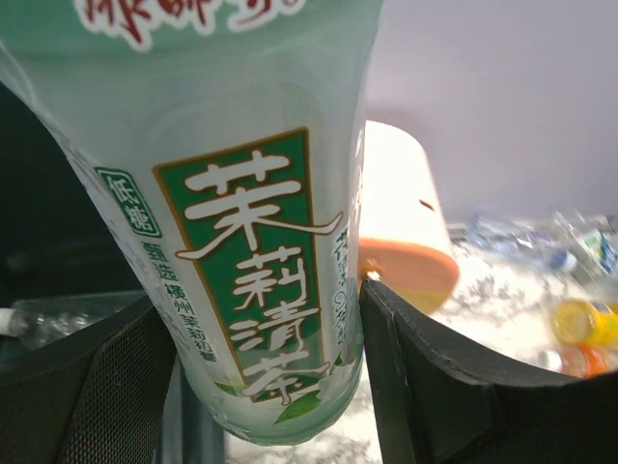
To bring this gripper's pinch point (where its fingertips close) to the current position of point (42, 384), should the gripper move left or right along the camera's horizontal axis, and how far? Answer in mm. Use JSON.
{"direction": "left", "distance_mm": 28}

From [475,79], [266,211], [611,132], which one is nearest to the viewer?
[266,211]

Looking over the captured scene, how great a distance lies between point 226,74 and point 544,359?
0.68m

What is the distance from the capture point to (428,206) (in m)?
0.44

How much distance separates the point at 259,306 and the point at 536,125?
599 millimetres

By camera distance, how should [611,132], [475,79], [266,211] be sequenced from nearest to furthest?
1. [266,211]
2. [475,79]
3. [611,132]

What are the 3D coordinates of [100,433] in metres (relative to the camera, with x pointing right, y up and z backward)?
(-0.041, -0.040, -0.080)

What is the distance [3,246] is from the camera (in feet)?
1.40

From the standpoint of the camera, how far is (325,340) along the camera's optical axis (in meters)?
0.10

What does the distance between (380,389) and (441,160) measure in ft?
1.71

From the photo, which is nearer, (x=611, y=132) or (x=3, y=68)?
(x=3, y=68)

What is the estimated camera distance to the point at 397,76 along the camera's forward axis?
452mm

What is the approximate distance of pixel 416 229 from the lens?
40.6cm

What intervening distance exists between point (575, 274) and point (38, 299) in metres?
0.83

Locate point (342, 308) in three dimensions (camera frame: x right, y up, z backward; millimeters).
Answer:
(8, -18, -99)

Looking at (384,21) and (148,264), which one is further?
(384,21)

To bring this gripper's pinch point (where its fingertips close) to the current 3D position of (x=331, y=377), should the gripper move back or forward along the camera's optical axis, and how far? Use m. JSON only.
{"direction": "back", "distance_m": 0.031}

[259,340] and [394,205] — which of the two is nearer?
[259,340]

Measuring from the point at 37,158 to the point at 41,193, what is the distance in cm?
4.7

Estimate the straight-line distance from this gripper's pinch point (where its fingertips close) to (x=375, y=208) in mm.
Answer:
270

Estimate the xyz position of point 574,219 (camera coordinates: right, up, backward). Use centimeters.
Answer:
(51.8, 2.4, -83.6)

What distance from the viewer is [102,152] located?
0.182 ft

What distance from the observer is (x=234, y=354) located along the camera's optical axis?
0.10 meters

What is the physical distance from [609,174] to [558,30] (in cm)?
40.1

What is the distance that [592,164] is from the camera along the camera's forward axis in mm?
687

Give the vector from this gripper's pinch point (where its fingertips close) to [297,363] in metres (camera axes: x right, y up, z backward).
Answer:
(0.011, -0.013, 0.044)

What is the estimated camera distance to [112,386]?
85 mm
